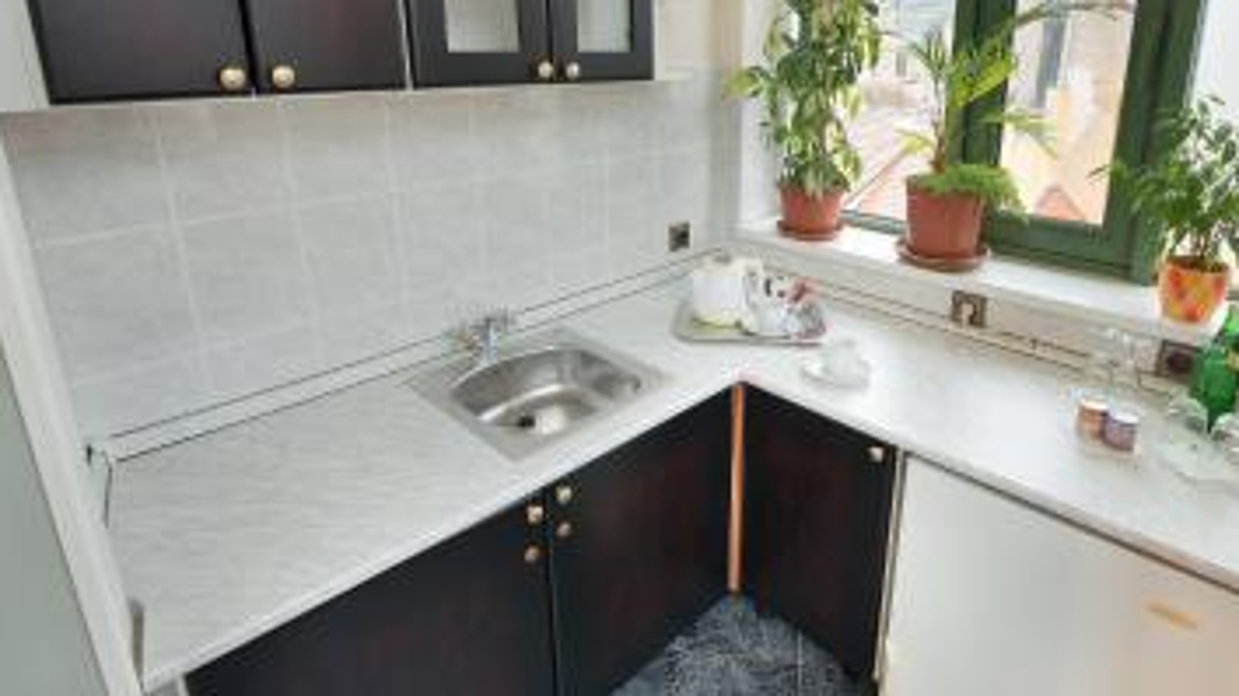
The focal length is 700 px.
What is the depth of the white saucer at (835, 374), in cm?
162.8
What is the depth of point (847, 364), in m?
1.61
